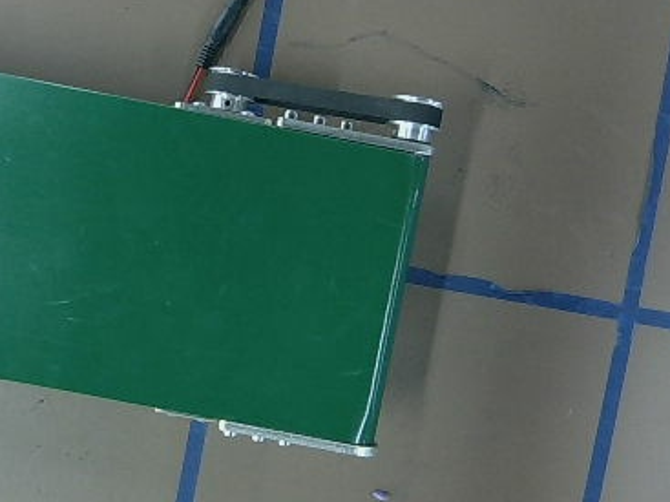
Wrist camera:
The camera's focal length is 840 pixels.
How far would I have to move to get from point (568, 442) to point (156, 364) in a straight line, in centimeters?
approx. 25.8 cm
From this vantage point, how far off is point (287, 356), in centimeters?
approx. 42.6 cm
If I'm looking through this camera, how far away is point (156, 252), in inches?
approx. 16.3 in
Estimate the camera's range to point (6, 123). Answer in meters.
approx. 0.403 m
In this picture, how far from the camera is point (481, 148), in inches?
approx. 19.9 in
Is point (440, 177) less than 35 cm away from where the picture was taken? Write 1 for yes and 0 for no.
0
